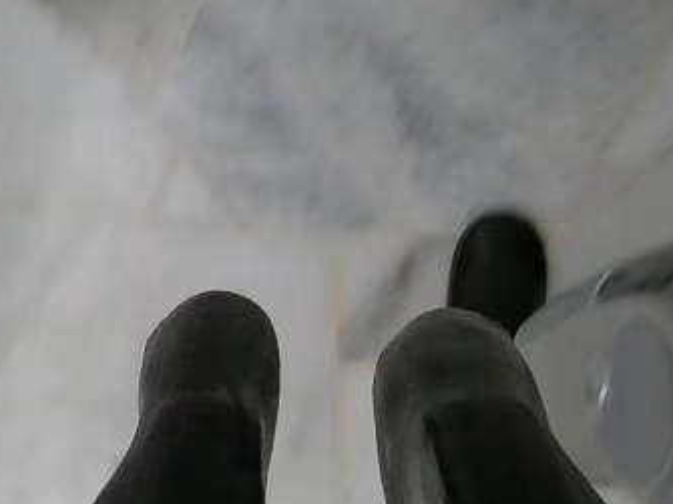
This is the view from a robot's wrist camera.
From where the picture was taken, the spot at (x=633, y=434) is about 28.5 cm away.
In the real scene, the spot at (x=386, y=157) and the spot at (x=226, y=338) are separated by 53.5 cm, point to point.
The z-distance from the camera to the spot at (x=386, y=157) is 62.0 cm.
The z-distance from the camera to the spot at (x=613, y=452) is 29.4 cm.
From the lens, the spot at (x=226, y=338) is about 9.3 cm away.
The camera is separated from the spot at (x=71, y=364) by 63.6 cm.
